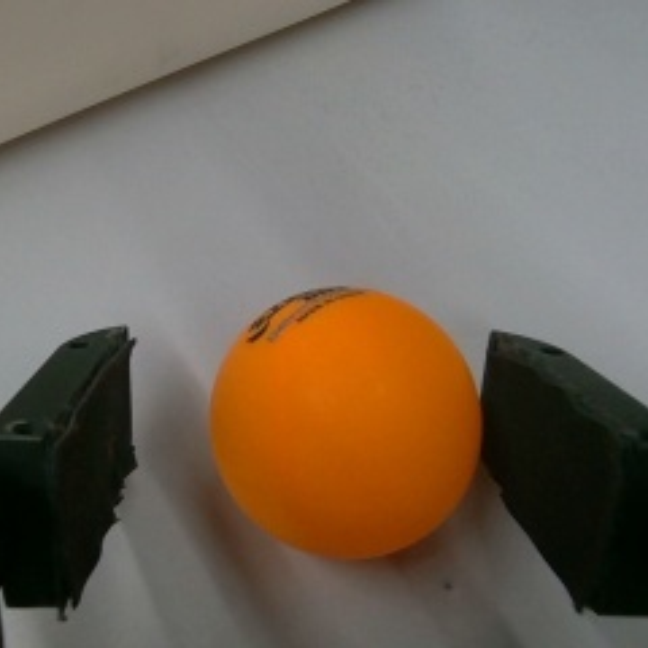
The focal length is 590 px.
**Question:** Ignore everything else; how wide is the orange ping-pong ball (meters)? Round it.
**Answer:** The real width of the orange ping-pong ball is roughly 0.04 meters.

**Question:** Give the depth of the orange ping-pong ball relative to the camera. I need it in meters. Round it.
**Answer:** The range from the camera to the orange ping-pong ball is 0.07 meters.

